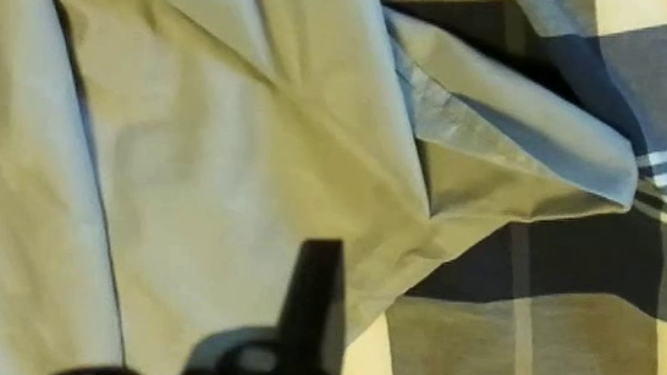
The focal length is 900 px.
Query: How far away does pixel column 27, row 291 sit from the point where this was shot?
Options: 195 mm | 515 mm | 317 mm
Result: 515 mm
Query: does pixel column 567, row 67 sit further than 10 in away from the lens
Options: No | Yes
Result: Yes
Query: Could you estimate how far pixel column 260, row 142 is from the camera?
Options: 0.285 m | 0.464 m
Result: 0.464 m
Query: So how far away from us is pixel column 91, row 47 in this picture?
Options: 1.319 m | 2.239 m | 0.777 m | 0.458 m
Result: 0.458 m
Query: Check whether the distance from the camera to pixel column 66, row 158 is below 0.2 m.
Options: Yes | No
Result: No
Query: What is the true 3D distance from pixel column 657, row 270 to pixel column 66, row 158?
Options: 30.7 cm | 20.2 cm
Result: 30.7 cm
